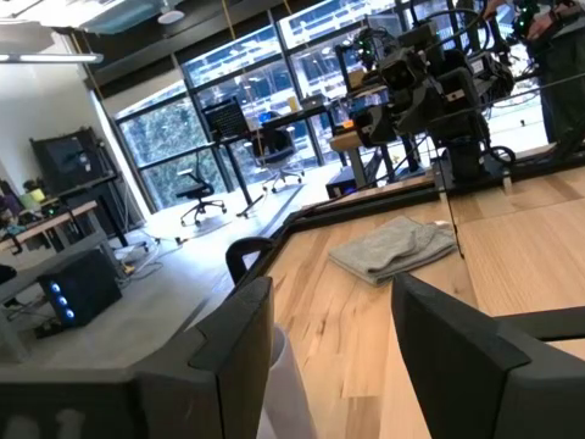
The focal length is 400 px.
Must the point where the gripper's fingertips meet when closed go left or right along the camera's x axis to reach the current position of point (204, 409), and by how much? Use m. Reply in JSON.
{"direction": "left", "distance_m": 0.022}

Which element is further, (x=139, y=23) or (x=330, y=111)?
(x=139, y=23)

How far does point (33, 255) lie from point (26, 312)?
56.5 centimetres

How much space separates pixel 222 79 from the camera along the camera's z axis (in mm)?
5315

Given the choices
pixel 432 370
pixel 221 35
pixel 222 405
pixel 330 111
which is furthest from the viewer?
pixel 221 35

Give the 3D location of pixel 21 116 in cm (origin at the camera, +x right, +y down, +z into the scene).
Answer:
(-328.4, -124.7, 475.4)

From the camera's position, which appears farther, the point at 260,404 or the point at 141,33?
the point at 141,33

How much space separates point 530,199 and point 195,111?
5.432 meters

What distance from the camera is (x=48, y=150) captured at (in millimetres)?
4539

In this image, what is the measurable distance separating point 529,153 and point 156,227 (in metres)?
5.620

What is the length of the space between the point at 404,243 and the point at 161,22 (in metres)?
5.279

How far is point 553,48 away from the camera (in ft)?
6.726

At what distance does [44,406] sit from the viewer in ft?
0.118

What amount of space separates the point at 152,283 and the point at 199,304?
3.598ft

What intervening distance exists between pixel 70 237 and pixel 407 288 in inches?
174.88

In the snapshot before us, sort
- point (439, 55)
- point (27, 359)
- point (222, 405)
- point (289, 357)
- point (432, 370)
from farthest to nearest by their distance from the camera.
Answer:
point (27, 359) → point (439, 55) → point (289, 357) → point (432, 370) → point (222, 405)

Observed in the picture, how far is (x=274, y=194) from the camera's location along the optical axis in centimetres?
553.8

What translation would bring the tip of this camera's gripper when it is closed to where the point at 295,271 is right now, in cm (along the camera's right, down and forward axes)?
(-0.5, 6.7, 55.3)

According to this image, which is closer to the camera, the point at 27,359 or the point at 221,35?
the point at 27,359

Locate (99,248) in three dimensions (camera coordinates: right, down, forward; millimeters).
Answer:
(-1898, 282, 3863)

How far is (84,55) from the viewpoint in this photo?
17.064ft

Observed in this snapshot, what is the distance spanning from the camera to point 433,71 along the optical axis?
2.045 feet

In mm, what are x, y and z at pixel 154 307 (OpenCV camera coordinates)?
(-1199, 766, 3407)

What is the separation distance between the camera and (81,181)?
186.85 inches

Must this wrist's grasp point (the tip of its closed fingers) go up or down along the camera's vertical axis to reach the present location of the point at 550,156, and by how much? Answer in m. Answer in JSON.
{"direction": "up", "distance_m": 0.132}

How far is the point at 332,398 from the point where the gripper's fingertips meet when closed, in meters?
0.291

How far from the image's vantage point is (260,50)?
512.1cm
